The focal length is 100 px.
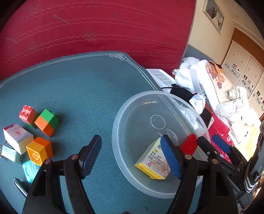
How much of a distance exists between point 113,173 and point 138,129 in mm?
98

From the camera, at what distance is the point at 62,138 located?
15.6 centimetres

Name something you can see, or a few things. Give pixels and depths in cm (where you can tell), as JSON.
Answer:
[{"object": "orange brick", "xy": [39, 150]}, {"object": "yellow medicine box", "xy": [153, 162], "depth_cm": 12.4}, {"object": "green-orange block", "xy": [47, 121], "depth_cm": 13.6}, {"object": "clear plastic bowl", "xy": [132, 115]}, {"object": "teal table mat", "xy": [82, 90], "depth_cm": 24.2}, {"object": "teal box", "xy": [30, 169]}]

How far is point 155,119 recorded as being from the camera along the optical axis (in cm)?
22.3

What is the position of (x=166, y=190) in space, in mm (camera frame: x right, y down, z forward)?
(58, 128, 115)

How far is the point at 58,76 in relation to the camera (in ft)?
0.853

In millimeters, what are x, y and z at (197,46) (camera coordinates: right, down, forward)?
(1115, -1056, 1155)

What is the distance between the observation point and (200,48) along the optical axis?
1.221 meters

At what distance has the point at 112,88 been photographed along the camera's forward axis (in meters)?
0.271

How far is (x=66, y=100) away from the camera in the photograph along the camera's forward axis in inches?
8.33

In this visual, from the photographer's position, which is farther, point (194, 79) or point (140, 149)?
point (194, 79)

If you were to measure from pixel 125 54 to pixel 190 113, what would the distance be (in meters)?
0.418

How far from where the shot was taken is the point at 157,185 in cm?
12.6

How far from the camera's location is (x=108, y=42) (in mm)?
474

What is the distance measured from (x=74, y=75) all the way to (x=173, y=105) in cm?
30.7

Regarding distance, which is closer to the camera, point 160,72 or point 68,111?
point 68,111

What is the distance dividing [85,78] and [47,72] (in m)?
0.176

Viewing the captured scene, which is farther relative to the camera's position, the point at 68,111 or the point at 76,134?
the point at 68,111
